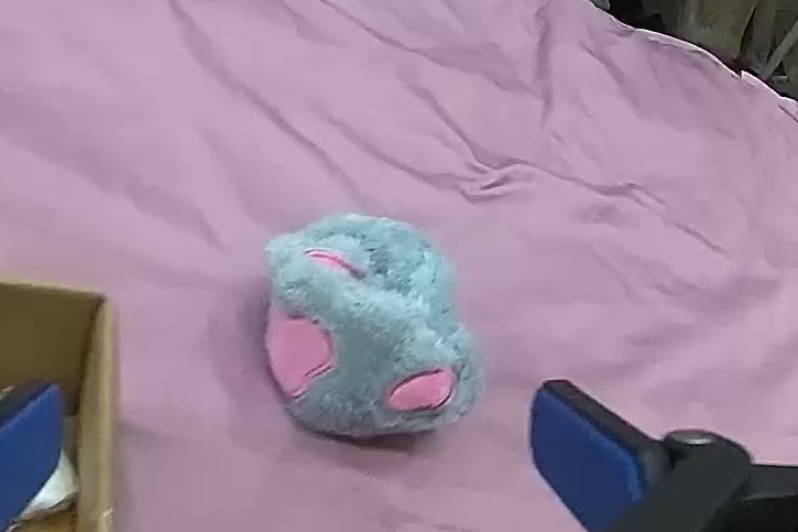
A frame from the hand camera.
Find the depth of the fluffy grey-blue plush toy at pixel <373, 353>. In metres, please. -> about 0.296 metres
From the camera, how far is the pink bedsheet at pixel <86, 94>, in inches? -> about 16.1 inches
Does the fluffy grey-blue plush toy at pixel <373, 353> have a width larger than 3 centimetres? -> yep
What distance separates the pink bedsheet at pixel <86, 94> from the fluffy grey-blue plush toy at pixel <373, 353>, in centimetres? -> about 20.8 centimetres
